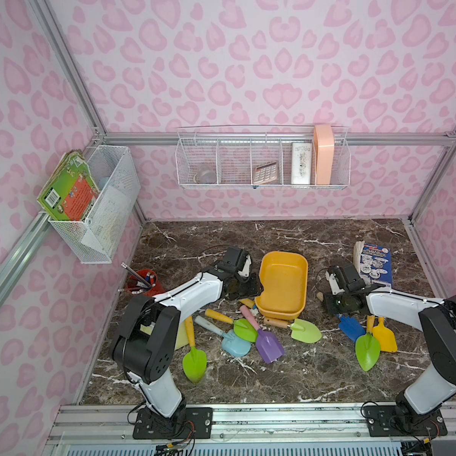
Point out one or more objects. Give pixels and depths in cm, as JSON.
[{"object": "white papers in basket", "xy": [110, 206], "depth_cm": 87.4}, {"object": "purple shovel pink handle", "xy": [270, 348], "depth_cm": 86.8}, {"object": "small pink calculator", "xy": [268, 172], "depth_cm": 96.3}, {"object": "round clear object on shelf", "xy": [203, 176], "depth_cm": 94.8}, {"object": "white box on shelf", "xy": [301, 152], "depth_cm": 93.5}, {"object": "green red book", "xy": [70, 193], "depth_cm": 73.2}]
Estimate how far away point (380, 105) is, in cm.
91.5
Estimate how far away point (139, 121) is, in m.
0.94
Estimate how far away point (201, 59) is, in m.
0.81
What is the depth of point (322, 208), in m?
1.25
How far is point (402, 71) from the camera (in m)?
0.84
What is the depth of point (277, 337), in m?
0.90
